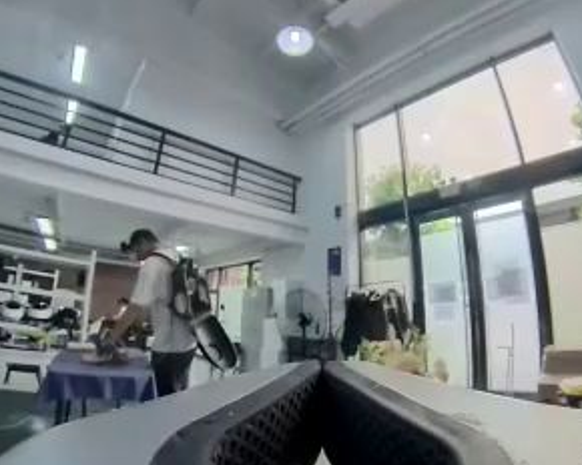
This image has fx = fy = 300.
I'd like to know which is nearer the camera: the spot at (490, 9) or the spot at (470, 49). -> The spot at (490, 9).
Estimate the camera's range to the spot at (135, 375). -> 5.3ft.
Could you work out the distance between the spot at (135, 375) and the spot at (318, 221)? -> 12.8ft.
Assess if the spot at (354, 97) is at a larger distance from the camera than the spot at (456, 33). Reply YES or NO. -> YES.
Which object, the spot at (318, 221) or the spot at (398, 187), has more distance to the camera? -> The spot at (318, 221).
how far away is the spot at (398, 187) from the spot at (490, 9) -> 9.1ft.
